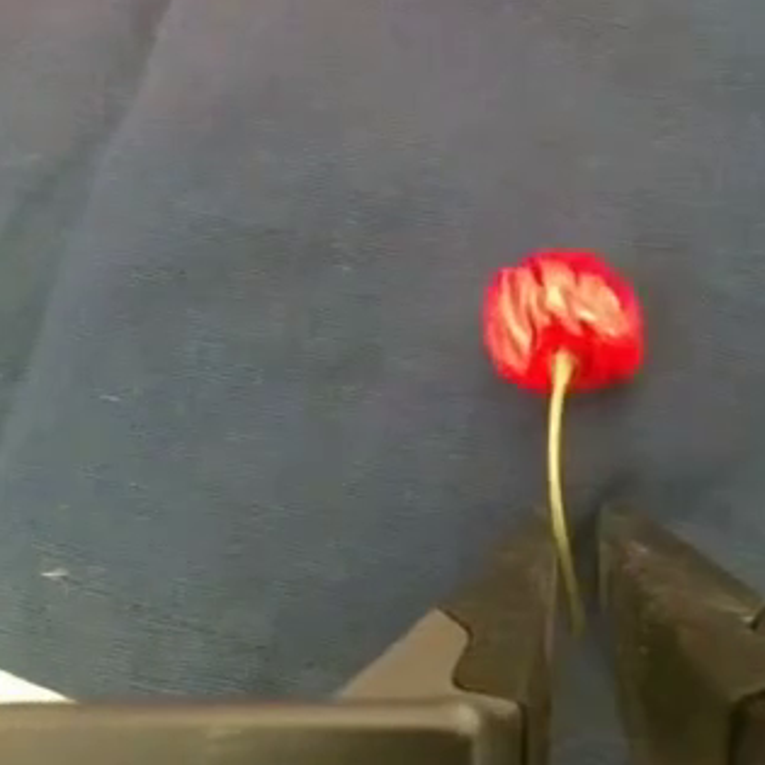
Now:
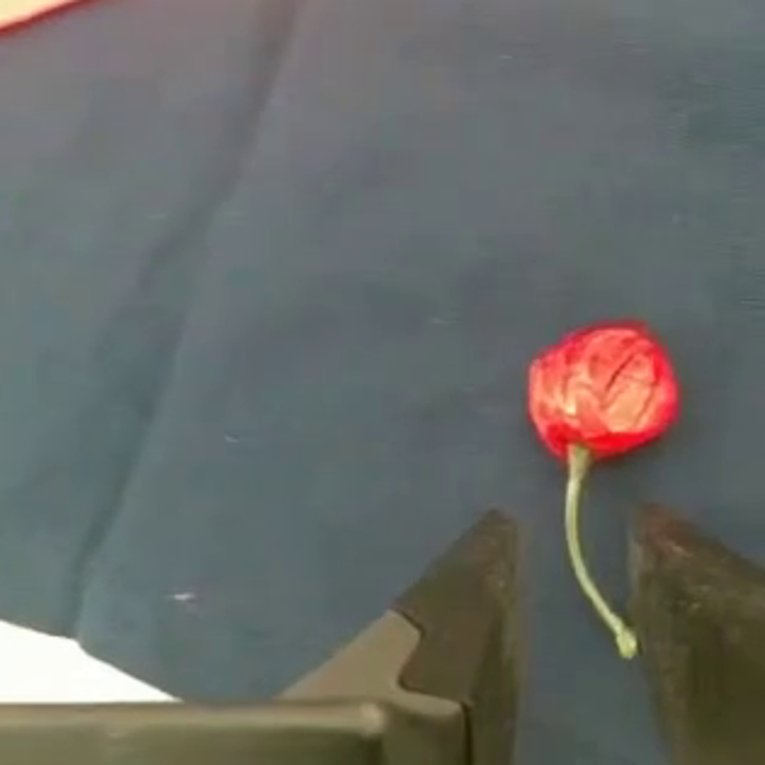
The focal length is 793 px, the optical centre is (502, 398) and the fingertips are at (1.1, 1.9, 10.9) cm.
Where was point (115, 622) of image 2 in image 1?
out of view
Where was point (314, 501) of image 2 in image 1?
[207, 464]
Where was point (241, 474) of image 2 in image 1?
[123, 437]
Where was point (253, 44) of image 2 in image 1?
out of view
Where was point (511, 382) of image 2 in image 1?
[422, 330]
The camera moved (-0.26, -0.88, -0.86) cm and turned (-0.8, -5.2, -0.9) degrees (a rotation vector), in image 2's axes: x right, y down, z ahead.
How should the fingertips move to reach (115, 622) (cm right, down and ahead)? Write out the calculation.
Match in image 1: out of view, so can't triangulate
Depth ≈ 12.4 cm
Right of the camera = (x - centre x) * depth / focal length = (115 - 502) * 12.4 / 793 = -6.1 cm
Down from the camera = (y - centre y) * depth / focal length = (622 - 398) * 12.4 / 793 = 3.5 cm
Offset = (right, down, depth) - fingertips = (-6.1, 3.5, 12.4) - (1.1, 1.9, 10.9) = (-7.2, 1.6, 1.5) cm
If I closed now, would that point be between the fingertips? no
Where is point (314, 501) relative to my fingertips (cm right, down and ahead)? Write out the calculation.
Match in image 1: (207, 464)
Lens distortion: small
Corrected for the turn = (207, 464) rotated by (0.8, 5.2, 0.9) degrees = (286, 447)
Disparity in y = 447 - 501 = -54 px
Pixels from centre = 447 - 398 = 49 px
Depth = (focal length * move down - pixels from centre * move ahead) / disparity = (793 * (-0.88) - 49 * (-0.86)) / (-54) = (-697.84 - (-42.14)) / (-54) = -655.7 / (-54) = 12.1 cm
Right of the camera = (x - centre x) * depth / focal length = (314 - 502) * 12.1 / 793 = -2.9 cm
Down from the camera = (y - centre y) * depth / focal length = (501 - 398) * 12.1 / 793 = 1.6 cm
Offset = (right, down, depth) - fingertips = (-2.9, 1.6, 12.1) - (1.1, 1.9, 10.9) = (-4.0, -0.3, 1.2) cm
If I closed now, would that point be between the fingertips? maybe
